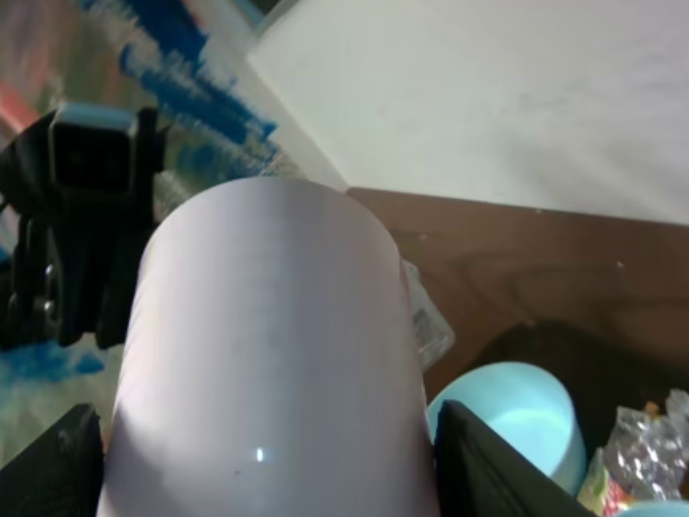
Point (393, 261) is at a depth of 0.12 metres.
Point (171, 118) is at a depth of 1.00 metres.
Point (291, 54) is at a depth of 0.88 metres.
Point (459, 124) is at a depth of 0.64 metres.
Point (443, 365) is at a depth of 0.54 metres.
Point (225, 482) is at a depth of 0.07 metres.
